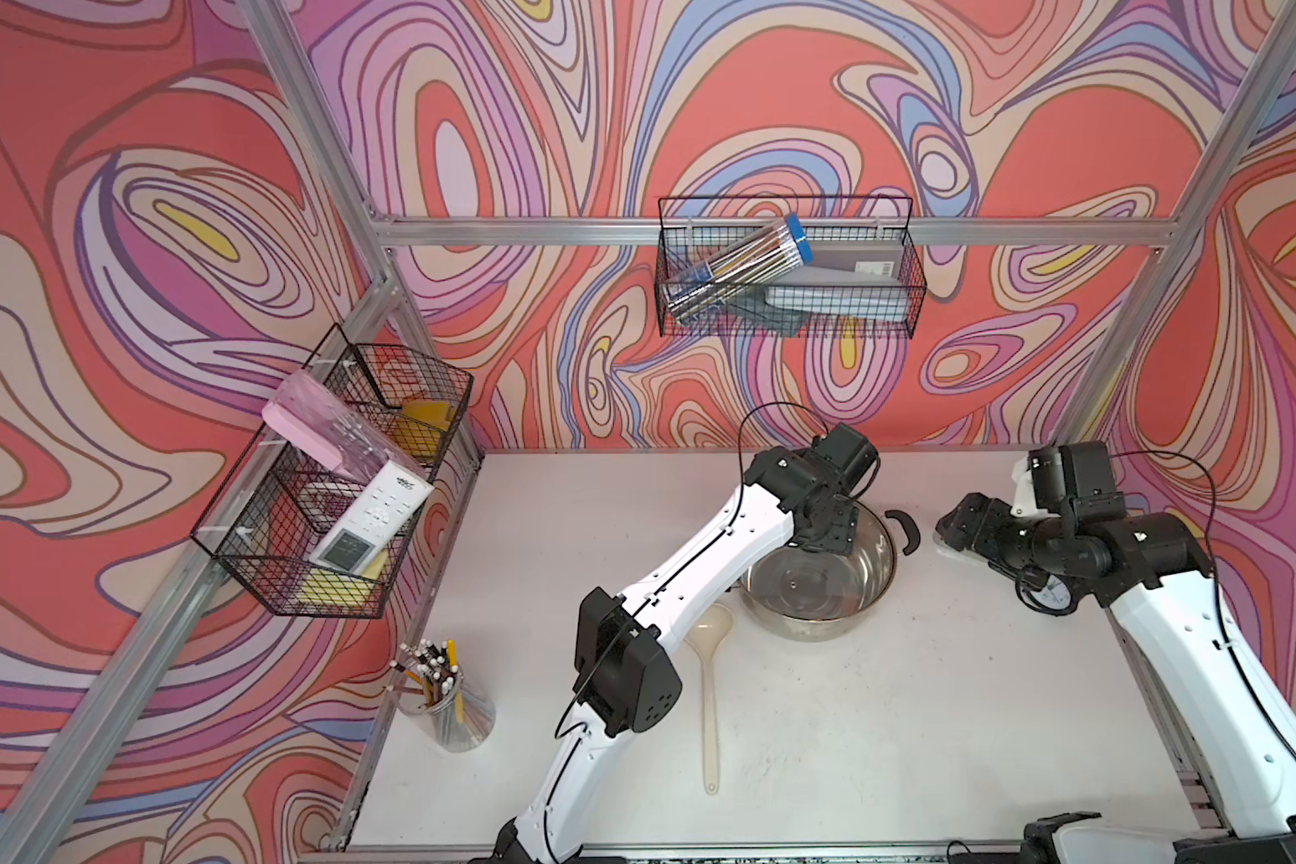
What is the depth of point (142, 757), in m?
0.57
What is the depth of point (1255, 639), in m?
0.79
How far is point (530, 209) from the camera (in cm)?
90.8
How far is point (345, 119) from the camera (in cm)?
80.6
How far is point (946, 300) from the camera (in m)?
1.03
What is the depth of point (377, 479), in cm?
68.7
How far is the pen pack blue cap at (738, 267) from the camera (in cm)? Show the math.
True size ≈ 20.2 cm
Endpoints: (667, 300), (808, 234)
Size in the image = √((808 - 667)² + (300 - 234)²) = 156 px
Focal length ≈ 610 px
Distance from the camera = focal length × true size / size in the image = 610 × 20.2 / 156 = 79.0 cm
